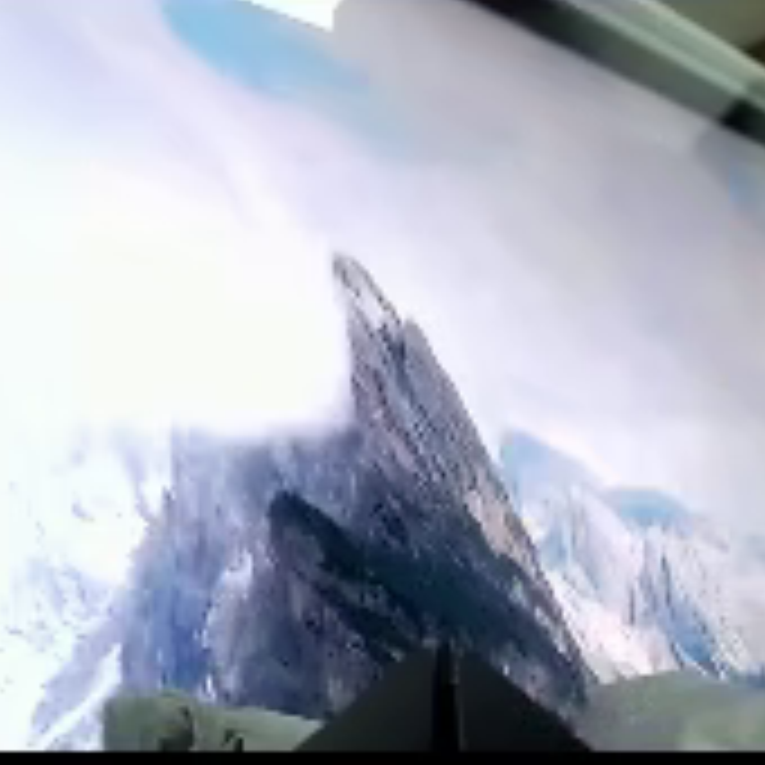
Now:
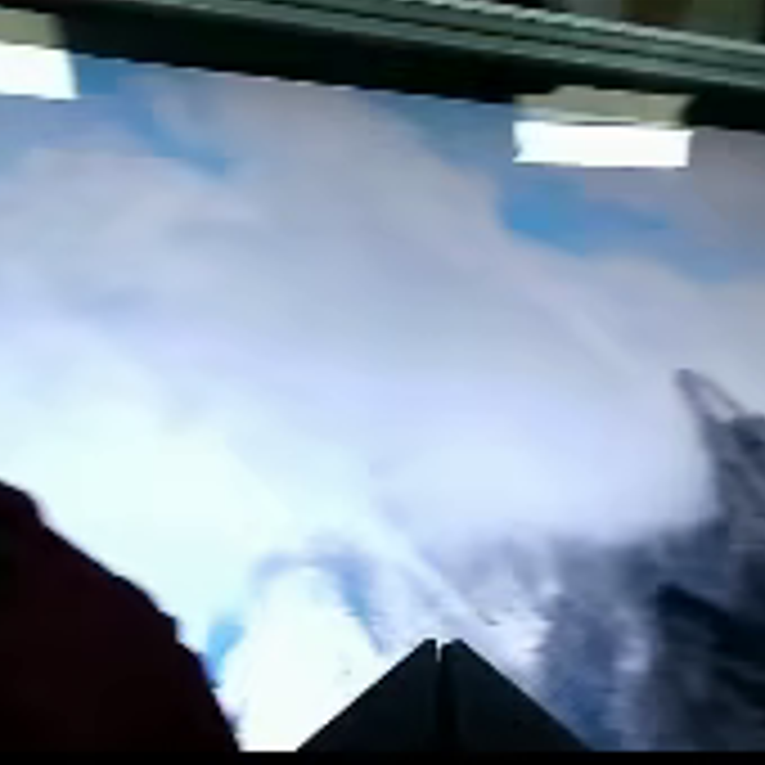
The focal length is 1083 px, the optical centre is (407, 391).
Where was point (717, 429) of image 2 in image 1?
[365, 329]
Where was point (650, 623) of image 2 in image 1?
[262, 534]
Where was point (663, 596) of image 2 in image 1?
[281, 506]
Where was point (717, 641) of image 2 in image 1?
[330, 559]
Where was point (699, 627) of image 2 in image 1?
[314, 543]
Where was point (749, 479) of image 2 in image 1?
[386, 389]
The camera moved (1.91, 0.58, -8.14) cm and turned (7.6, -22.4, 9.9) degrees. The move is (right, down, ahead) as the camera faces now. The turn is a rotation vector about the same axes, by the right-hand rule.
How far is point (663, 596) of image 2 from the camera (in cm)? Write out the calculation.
Match in image 1: (281, 506)
Lens distortion: small
Corrected for the turn = (281, 506) rotated by (-7.6, 22.4, -9.9) degrees = (750, 645)
Disparity in x = 750 - 663 = 87 px
Pixels from centre = 750 - 407 = 343 px
Depth = (focal length · move right - pixels from centre · move ahead) / disparity = (1083 · 1.91 - 343 · (-8.14)) / 87 = (2068.53 - (-2792.02)) / 87 = 4860.55 / 87 = 55.9 cm
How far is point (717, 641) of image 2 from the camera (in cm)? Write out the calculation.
Match in image 1: (330, 559)
Lens distortion: small
Corrected for the turn = (330, 559) rotated by (-7.6, 22.4, -9.9) degrees = (816, 698)
Disparity in x = 816 - 717 = 99 px
Pixels from centre = 816 - 407 = 409 px
Depth = (focal length · move right - pixels from centre · move ahead) / disparity = (1083 · 1.91 - 409 · (-8.14)) / 99 = (2068.53 - (-3329.26)) / 99 = 5397.79 / 99 = 54.5 cm
